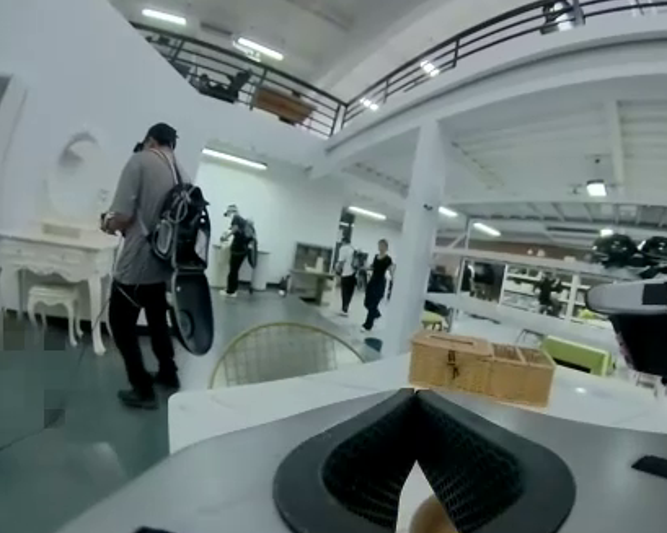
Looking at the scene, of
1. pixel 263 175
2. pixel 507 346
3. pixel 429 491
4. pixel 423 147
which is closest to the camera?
pixel 429 491

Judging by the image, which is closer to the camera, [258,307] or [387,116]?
[387,116]

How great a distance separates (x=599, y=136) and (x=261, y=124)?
14.603ft

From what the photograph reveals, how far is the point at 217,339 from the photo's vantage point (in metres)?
2.33

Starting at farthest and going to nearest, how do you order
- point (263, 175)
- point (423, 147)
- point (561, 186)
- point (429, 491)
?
1. point (263, 175)
2. point (561, 186)
3. point (423, 147)
4. point (429, 491)

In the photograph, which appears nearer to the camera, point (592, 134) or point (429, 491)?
point (429, 491)

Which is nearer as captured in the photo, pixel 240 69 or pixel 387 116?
pixel 387 116

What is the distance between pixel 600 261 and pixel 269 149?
15.693 ft

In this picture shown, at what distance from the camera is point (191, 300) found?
1382 millimetres

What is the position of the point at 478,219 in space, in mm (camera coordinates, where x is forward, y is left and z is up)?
(2148, -1423, 492)

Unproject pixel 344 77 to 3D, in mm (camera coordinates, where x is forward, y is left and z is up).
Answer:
(4943, -16, 4301)

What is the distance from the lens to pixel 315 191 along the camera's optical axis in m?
5.33

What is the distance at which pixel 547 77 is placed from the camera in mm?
1023

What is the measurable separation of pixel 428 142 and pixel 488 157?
1.38 metres

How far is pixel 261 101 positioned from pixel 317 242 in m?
2.90

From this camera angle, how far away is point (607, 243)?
0.84 m

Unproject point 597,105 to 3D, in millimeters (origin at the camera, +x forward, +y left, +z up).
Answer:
(1030, -2003, 1387)

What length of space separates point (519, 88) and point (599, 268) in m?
1.42

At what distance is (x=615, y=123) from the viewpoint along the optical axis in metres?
0.94

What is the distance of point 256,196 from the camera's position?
486.8 cm

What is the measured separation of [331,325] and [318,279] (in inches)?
88.64

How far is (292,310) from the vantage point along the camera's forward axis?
3.80 meters

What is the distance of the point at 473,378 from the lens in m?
0.41
